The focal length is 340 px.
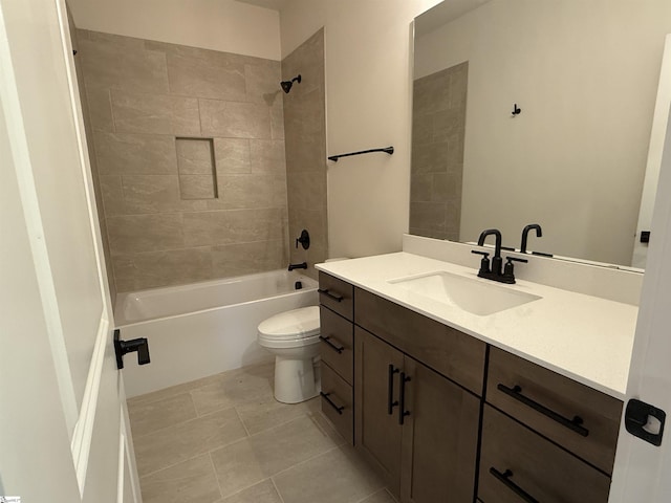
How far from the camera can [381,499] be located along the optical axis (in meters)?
1.43

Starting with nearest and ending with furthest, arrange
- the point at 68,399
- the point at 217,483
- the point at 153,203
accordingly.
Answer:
the point at 68,399
the point at 217,483
the point at 153,203

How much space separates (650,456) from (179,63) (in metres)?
3.21

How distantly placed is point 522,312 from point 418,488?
0.73 metres

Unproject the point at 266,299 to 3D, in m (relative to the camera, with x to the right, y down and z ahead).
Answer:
(-0.52, 0.36, 2.57)

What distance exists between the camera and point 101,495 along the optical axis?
461 mm

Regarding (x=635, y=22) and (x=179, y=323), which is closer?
(x=635, y=22)

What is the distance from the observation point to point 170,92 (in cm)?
262

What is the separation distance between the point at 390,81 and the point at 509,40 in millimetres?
657

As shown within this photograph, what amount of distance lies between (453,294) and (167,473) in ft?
5.07

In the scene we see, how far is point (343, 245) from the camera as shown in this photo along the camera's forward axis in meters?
2.49

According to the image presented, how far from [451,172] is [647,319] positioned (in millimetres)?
1339

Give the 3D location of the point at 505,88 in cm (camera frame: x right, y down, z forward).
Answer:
(70, -67, 140)

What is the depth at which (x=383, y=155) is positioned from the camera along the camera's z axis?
202 centimetres

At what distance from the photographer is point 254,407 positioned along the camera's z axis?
203 cm

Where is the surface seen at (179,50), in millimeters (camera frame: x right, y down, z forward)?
(-1198, -1544, 2607)

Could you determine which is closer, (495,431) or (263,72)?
(495,431)

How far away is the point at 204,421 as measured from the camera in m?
1.91

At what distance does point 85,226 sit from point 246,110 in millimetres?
2623

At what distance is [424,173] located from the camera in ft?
5.89

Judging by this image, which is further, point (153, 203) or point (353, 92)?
point (153, 203)

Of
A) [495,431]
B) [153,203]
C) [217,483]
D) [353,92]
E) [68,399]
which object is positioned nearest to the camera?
[68,399]

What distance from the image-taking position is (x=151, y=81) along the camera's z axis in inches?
100
